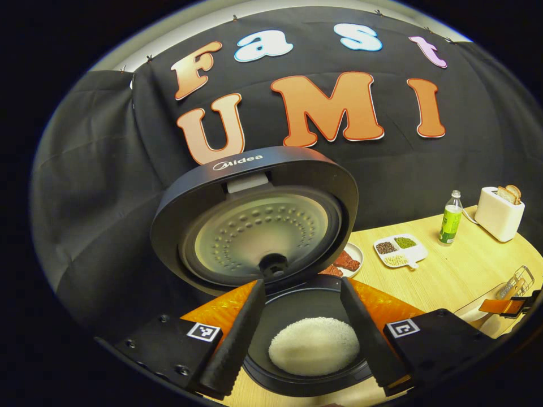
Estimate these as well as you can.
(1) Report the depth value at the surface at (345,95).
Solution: 44.8 cm, roughly.
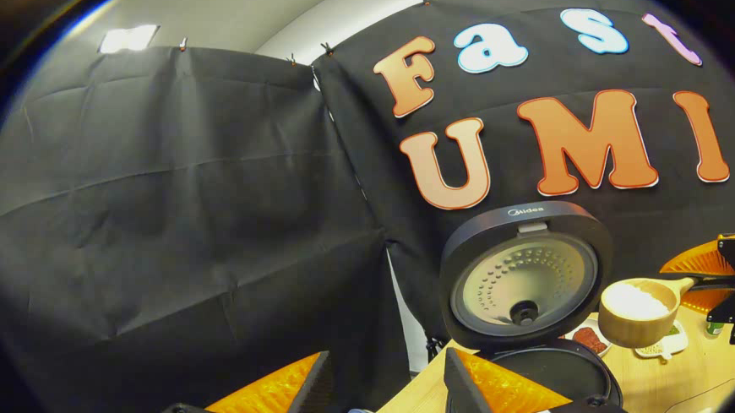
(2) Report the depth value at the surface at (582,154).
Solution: 52.2 cm, roughly.
